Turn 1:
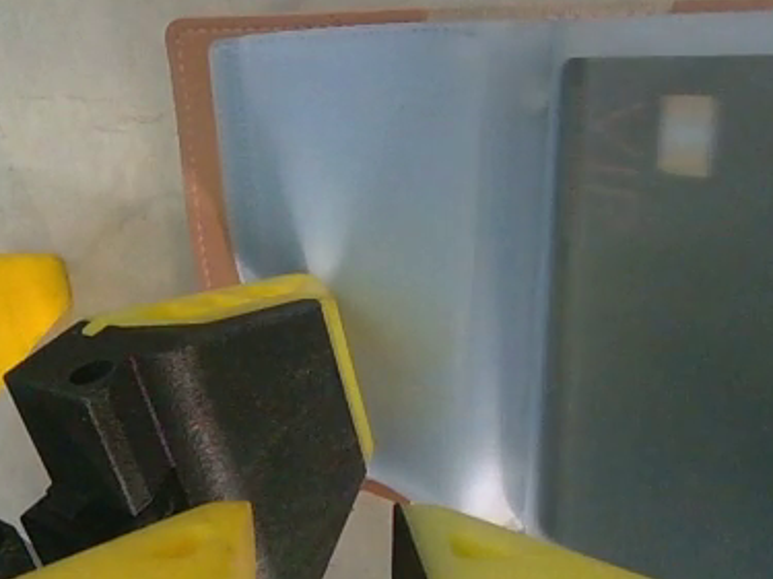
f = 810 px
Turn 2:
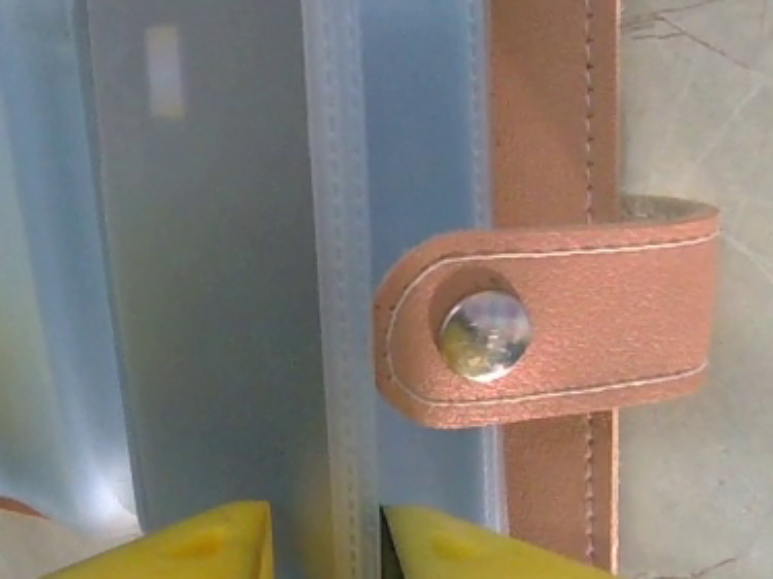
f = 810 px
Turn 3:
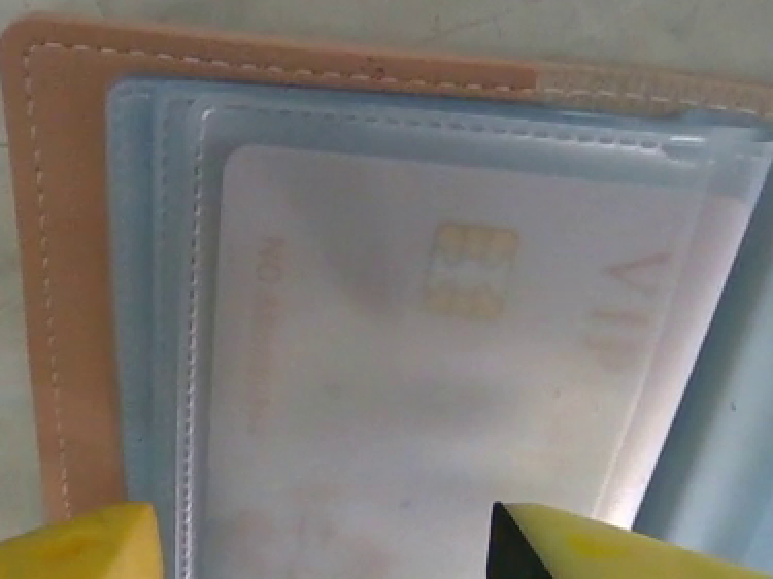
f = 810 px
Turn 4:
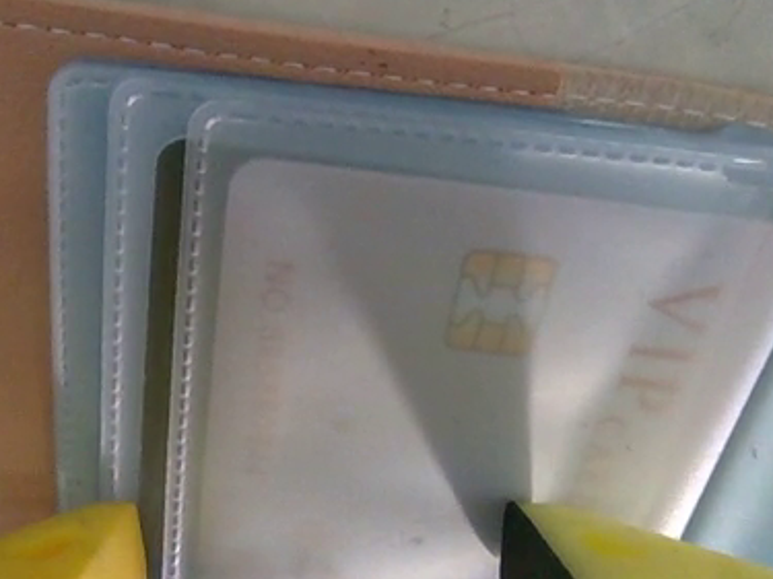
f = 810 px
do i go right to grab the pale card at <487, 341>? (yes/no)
Yes.

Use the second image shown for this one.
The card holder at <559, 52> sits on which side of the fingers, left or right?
right

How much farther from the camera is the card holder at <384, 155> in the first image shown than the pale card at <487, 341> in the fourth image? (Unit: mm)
63

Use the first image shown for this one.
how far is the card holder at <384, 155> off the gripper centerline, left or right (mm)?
right 12

